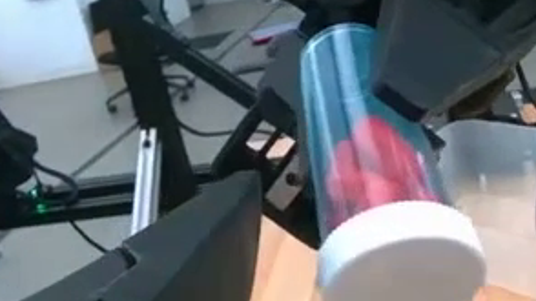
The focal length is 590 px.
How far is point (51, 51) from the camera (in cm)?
513.9
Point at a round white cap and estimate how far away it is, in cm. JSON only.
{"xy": [402, 256], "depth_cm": 9.8}
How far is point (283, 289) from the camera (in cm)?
53.4
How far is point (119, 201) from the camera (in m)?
0.74
